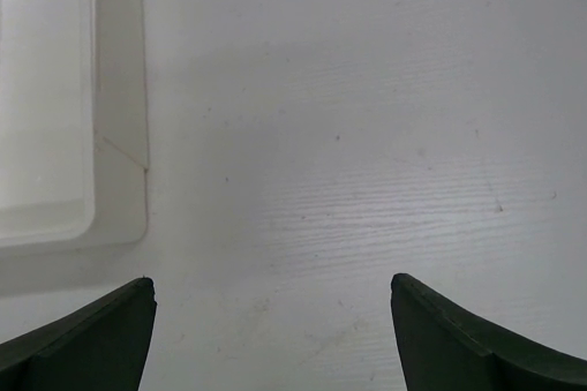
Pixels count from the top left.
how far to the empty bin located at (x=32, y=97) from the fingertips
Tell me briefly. About 32.2 cm.
